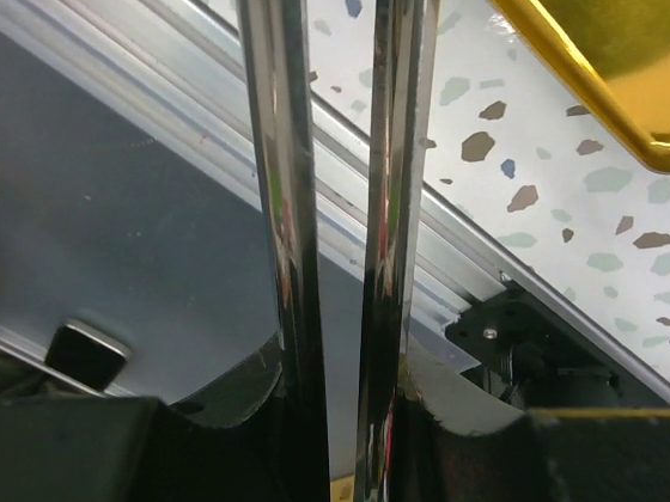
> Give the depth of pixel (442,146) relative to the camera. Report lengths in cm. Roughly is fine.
24 centimetres.
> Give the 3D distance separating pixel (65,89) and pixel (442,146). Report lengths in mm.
216 millimetres.
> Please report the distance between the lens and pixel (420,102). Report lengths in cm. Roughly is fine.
7 centimetres.
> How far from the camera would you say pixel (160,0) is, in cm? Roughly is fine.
23 centimetres.
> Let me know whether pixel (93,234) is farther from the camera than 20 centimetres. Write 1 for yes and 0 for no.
1
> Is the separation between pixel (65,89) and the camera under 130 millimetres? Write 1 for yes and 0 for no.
0
